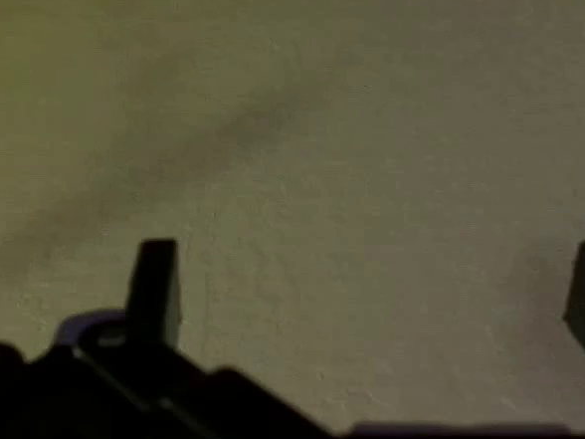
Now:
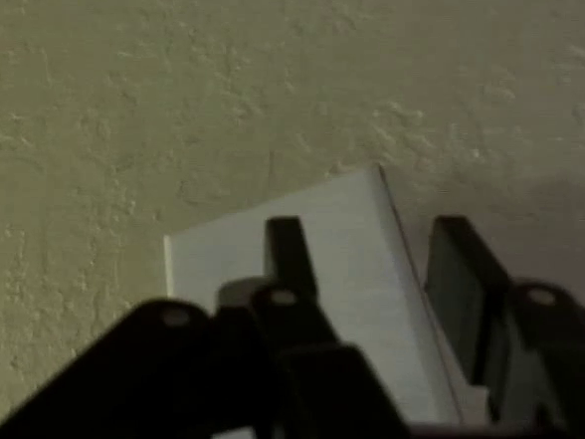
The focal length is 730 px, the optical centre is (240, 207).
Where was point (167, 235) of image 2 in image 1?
out of view
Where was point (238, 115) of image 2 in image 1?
out of view
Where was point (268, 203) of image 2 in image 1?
out of view
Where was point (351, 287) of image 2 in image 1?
out of view
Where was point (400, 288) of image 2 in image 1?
out of view
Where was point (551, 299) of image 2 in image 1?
on the gripper
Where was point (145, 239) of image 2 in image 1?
out of view
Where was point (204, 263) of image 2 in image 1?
out of view
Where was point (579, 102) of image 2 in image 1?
out of view
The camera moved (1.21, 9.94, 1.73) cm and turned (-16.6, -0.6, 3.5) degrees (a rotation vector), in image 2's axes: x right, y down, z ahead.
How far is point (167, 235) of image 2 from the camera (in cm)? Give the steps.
Same point in image 1: out of view, so can't triangulate
Depth ≈ 26.5 cm
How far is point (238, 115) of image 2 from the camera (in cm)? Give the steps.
Same point in image 1: out of view, so can't triangulate
Depth ≈ 28.4 cm
